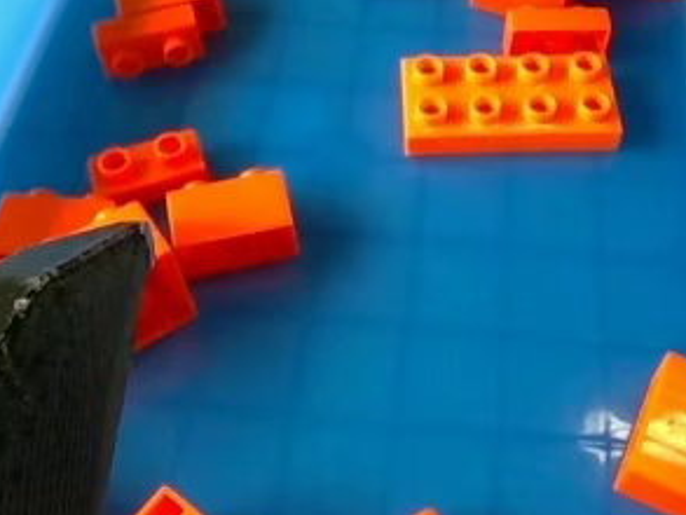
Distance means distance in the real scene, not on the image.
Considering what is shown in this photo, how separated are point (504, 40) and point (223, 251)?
0.102 meters

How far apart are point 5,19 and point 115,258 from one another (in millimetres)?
192

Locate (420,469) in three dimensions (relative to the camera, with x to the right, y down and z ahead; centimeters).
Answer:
(1.7, 4.6, 20.2)

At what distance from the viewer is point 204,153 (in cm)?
24.9

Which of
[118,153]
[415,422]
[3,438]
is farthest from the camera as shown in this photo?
[118,153]

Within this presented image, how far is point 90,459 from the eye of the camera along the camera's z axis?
82mm

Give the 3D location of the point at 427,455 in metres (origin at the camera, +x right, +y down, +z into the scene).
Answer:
(0.019, 0.043, 0.204)

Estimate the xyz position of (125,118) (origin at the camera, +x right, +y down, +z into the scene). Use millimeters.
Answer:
(-60, -39, 256)

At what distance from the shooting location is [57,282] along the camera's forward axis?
0.077 meters

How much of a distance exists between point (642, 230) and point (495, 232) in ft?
0.123

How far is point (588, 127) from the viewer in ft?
0.783

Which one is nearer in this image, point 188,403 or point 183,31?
point 188,403

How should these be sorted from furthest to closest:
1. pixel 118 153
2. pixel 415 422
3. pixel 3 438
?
1. pixel 118 153
2. pixel 415 422
3. pixel 3 438

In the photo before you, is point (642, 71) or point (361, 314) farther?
point (642, 71)

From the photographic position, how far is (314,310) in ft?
0.733

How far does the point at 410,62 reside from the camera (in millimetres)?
251

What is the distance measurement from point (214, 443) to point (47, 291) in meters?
0.138

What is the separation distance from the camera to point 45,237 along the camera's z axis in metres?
0.221

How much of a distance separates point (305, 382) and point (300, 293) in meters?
0.023

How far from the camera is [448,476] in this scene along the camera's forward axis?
0.660 ft

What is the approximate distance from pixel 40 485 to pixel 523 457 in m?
0.146

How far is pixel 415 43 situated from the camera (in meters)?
0.266

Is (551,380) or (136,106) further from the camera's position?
(136,106)
